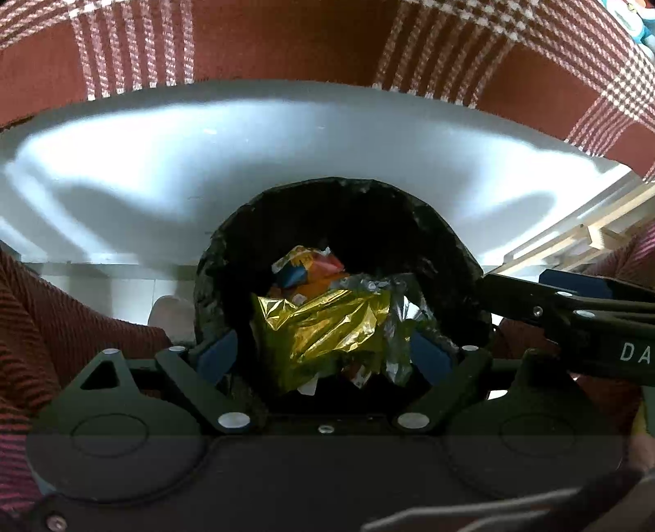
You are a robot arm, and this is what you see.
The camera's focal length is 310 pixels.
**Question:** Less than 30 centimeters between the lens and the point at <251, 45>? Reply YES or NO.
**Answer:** YES.

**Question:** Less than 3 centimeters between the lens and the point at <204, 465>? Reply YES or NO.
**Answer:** NO.

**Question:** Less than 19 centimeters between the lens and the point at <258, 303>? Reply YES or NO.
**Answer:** NO.

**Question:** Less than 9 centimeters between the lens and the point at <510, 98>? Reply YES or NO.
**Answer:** NO.

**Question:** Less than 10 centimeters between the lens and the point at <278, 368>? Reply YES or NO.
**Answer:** NO.

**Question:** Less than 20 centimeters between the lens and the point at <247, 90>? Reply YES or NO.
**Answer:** NO.

